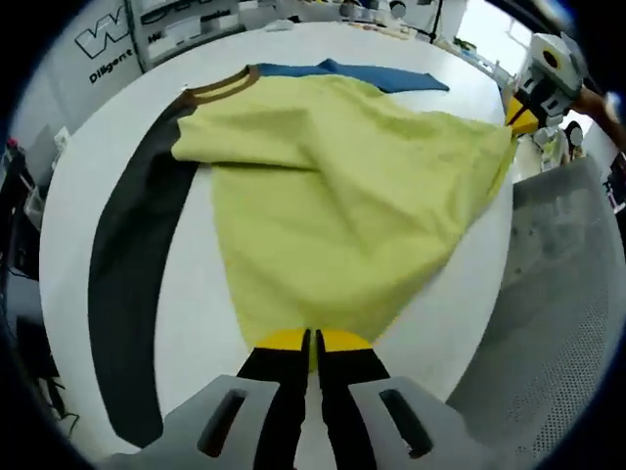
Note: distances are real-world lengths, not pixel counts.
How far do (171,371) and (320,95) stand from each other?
1.078 feet

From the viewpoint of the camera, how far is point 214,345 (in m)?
0.110

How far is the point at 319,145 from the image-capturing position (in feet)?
0.586

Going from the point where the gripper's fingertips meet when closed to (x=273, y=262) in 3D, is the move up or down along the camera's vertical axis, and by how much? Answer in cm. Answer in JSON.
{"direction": "up", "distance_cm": 3.2}

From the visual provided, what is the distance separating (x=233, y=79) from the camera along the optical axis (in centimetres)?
25.6

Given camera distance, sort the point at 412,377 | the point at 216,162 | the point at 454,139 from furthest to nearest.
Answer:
the point at 454,139 → the point at 216,162 → the point at 412,377

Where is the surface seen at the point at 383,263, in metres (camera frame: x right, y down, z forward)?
(0.046, 0.020, 0.137)

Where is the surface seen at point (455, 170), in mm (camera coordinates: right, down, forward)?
(152, -70, 184)

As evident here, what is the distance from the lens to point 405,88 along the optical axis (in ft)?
0.927

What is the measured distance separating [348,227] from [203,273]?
4.31 inches

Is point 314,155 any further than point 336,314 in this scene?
Yes

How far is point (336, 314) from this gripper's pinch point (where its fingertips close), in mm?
15

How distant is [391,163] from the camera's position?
17.9 centimetres

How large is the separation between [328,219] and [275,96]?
0.195 metres

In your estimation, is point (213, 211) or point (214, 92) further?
point (214, 92)

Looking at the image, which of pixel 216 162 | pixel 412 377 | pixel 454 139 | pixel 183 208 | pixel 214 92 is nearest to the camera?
pixel 412 377

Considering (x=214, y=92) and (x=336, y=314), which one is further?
(x=214, y=92)

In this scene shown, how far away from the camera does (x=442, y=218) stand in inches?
6.06

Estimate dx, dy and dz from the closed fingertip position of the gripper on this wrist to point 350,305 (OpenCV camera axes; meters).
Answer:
(0.024, -0.006, 0.001)

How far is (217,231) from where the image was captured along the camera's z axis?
14.5cm

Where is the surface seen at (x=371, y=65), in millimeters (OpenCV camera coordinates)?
(119, -372, 332)

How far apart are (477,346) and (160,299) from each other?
0.837 feet

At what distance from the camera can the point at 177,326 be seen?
4.39 inches

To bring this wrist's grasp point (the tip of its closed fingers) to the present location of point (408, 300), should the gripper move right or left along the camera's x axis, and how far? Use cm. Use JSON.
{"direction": "right", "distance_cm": 6.7}

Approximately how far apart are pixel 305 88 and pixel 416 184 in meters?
0.201

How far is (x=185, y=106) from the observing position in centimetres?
21.7

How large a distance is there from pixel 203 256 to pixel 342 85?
0.288m
